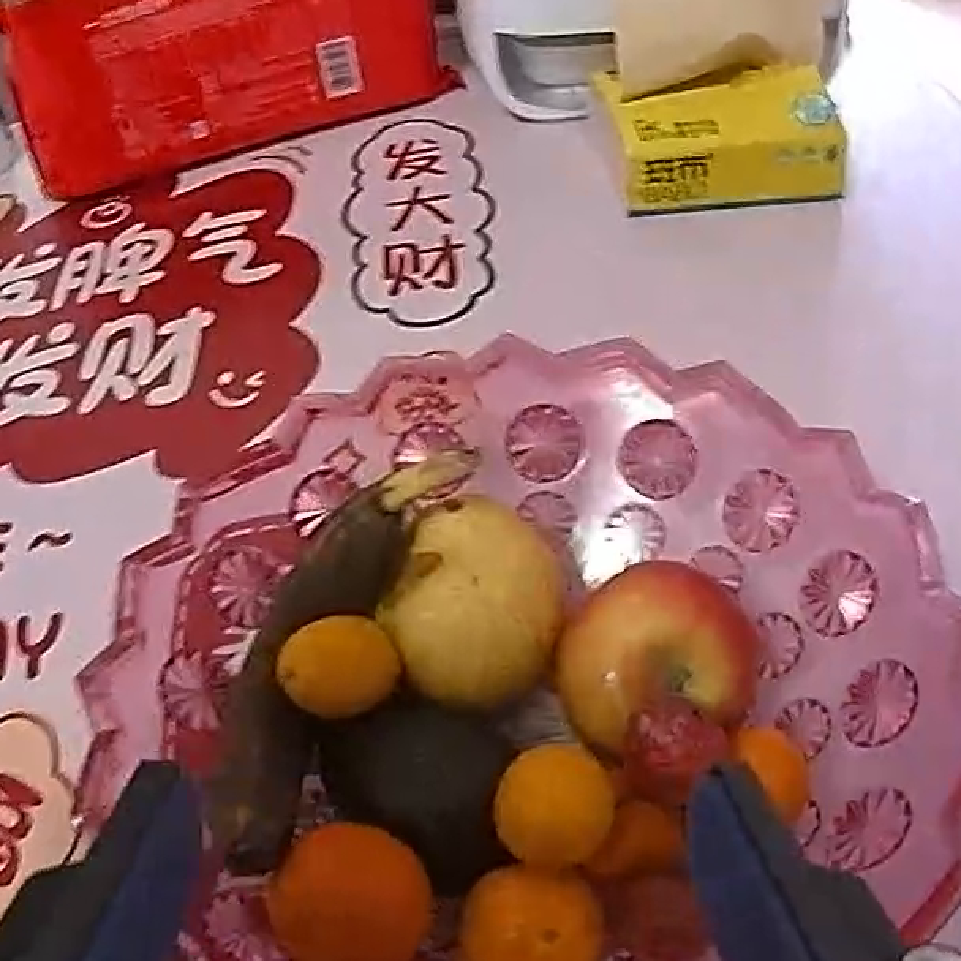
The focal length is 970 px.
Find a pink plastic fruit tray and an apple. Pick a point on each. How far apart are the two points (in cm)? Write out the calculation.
Pink plastic fruit tray: pixel (637, 460), depth ~ 35.3 cm
Apple: pixel (655, 633), depth ~ 28.1 cm
Offset in the image plane ~ 5.7 cm
Depth offset = 35.3 - 28.1 = 7.2 cm
Straight-line distance = sqrt(offset in the image plane**2 + depth offset**2) = sqrt(5.7**2 + 7.2**2) = 9.2 cm
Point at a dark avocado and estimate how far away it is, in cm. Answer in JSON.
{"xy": [418, 767], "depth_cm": 27.4}
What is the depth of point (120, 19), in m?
0.520
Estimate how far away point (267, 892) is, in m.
0.249
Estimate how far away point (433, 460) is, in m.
0.289
